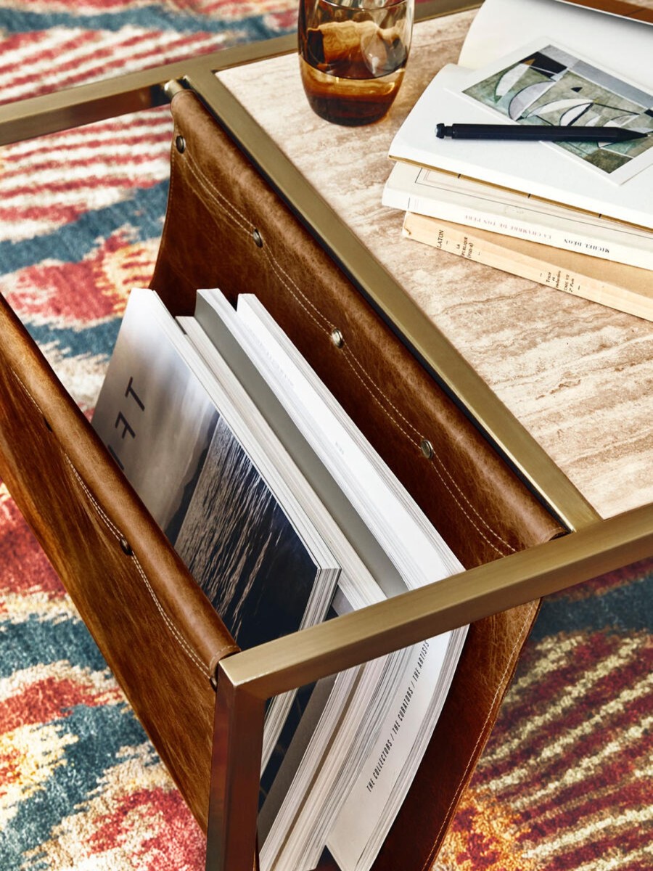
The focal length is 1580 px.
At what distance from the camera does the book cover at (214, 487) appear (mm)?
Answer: From the lens, the book cover at (214, 487) is about 923 mm away.
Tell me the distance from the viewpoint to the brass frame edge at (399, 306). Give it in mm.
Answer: The distance between the lens and the brass frame edge at (399, 306) is 868 mm.
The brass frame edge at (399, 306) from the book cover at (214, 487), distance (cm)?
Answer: A straight line from the brass frame edge at (399, 306) to the book cover at (214, 487) would be 15.5 cm long.
